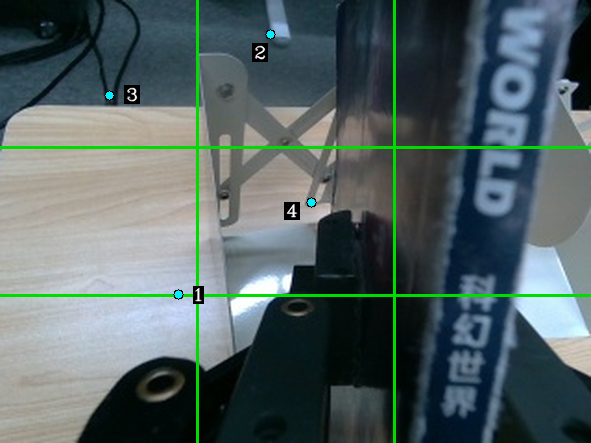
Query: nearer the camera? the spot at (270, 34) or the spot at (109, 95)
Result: The spot at (109, 95)
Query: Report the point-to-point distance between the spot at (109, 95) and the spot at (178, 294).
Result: 109.9 centimeters
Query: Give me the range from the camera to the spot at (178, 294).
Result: 30.2 centimeters
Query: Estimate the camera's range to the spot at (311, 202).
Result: 33.1 centimeters
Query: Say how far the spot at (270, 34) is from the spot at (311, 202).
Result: 130.6 centimeters
